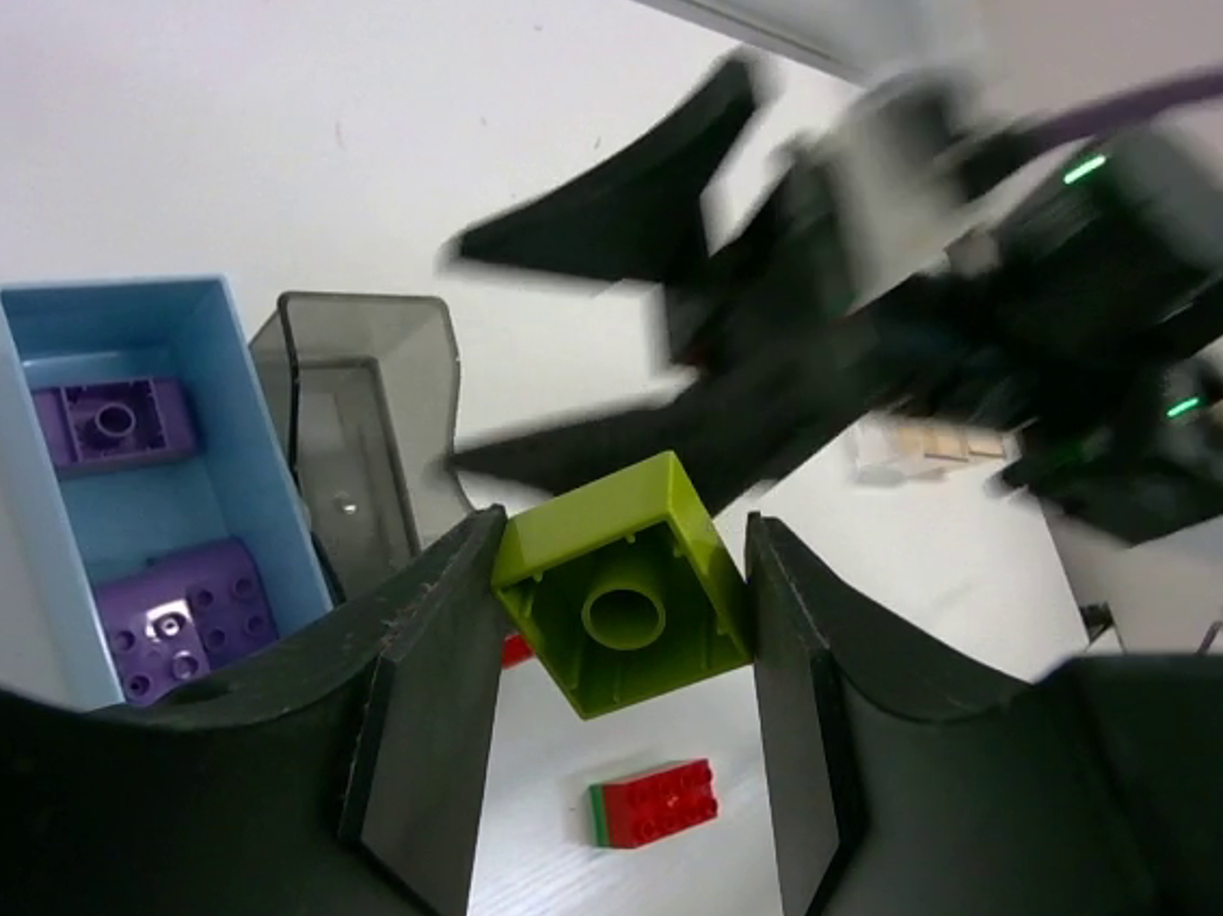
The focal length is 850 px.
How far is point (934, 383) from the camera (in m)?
0.279
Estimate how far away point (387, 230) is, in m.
0.469
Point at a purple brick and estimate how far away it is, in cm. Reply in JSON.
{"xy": [111, 426], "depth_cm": 33.1}
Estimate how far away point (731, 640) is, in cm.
13.8
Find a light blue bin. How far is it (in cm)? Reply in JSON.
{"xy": [91, 530], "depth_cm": 32.7}
